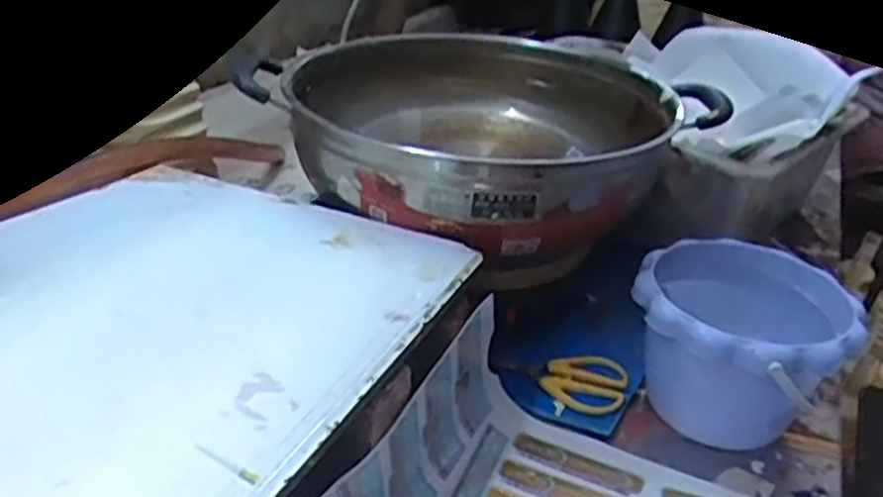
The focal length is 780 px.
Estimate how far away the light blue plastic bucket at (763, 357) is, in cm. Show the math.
Edge pixels: (644, 338), (867, 338)
Physical size: about 17.5 cm
Apparent size = 867 - 644 = 223 px
Distance from the camera = focal length * physical size / apparent size = 780 * 17.5 / 223 = 61.2 cm
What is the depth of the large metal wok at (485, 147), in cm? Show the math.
Edge pixels: (241, 91), (677, 91)
Physical size: about 38.4 cm
Apparent size = 677 - 241 = 436 px
Distance from the camera = focal length * physical size / apparent size = 780 * 38.4 / 436 = 68.7 cm
